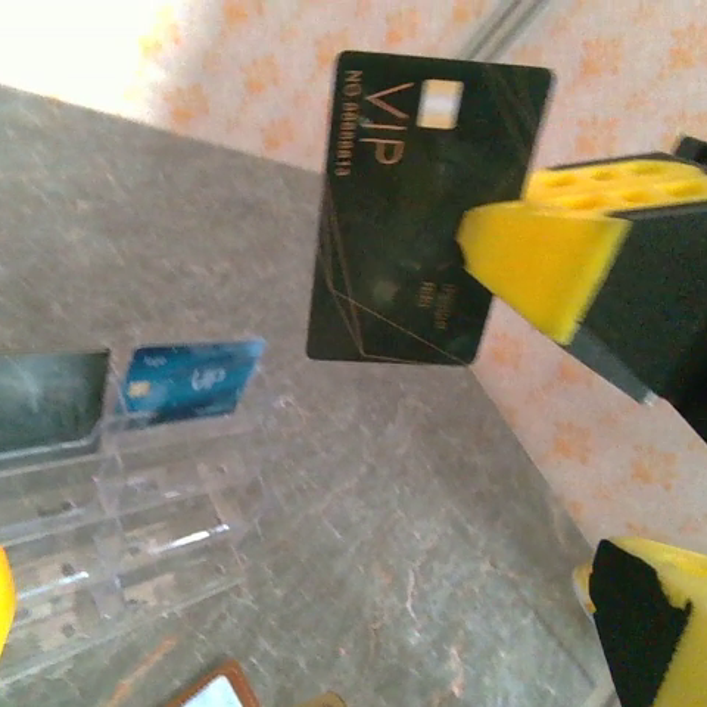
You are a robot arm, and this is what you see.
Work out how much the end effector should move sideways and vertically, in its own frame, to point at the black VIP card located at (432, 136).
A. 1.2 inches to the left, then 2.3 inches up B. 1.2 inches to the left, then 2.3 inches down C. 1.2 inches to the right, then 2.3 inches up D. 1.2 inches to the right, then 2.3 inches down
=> C
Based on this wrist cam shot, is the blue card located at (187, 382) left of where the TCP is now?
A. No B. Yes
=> B
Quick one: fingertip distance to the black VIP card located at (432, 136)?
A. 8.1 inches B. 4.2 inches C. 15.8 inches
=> B
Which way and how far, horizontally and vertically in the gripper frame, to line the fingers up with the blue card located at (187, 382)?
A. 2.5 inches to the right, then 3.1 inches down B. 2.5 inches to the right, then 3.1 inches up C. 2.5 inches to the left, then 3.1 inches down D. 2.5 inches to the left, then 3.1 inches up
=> C
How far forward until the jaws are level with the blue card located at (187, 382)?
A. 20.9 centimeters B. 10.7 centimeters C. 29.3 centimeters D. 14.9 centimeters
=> A
